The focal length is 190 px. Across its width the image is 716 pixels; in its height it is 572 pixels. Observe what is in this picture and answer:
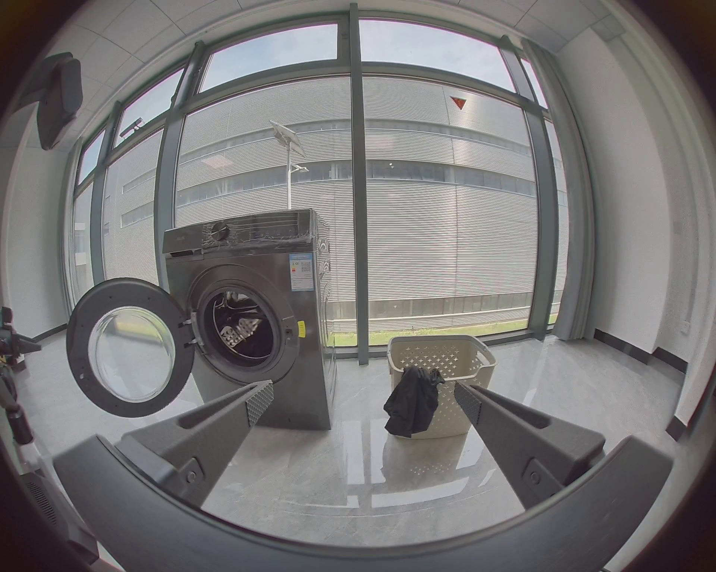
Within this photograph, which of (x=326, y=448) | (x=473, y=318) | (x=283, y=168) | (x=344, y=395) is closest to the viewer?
(x=326, y=448)

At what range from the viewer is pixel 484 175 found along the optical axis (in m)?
1.133

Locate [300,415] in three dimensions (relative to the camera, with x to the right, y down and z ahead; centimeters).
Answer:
(-22.3, 49.1, 63.8)

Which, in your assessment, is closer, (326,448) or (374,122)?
(326,448)

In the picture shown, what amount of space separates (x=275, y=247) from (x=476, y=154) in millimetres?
1486

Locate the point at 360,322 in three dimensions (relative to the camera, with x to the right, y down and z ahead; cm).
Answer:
(1.2, 21.0, 112.1)

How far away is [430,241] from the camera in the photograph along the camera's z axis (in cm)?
120.9

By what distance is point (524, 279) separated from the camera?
1.289 meters

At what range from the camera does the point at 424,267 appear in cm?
124.0

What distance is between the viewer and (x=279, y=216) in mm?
510

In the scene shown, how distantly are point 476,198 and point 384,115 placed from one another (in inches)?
33.66

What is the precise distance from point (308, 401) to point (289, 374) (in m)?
0.129

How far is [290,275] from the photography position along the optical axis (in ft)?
1.767

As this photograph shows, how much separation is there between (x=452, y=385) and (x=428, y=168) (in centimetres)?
125.4

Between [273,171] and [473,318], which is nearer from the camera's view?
[273,171]

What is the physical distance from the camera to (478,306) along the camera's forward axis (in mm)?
1331

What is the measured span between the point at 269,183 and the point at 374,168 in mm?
698

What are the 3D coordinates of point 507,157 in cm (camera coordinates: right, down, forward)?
(115.3, -100.2, 109.3)

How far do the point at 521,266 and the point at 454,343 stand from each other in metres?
1.106

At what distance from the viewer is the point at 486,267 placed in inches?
50.02

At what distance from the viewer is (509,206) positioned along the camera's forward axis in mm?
1180

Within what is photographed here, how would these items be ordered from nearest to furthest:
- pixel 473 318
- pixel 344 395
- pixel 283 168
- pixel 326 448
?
pixel 326 448 → pixel 344 395 → pixel 283 168 → pixel 473 318
